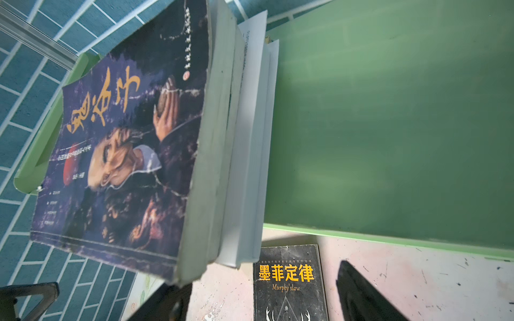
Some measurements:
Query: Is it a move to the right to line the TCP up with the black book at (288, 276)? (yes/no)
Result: yes
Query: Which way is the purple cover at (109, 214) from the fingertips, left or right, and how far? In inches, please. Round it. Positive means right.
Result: -4
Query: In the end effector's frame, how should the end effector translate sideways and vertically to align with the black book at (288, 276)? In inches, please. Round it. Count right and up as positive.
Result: [2, -10]
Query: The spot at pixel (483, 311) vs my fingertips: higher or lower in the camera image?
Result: lower
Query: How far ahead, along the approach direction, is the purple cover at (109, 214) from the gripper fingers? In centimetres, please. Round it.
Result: 3
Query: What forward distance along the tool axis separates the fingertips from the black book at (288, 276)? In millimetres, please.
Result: 165
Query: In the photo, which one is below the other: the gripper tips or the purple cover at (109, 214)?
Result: the gripper tips
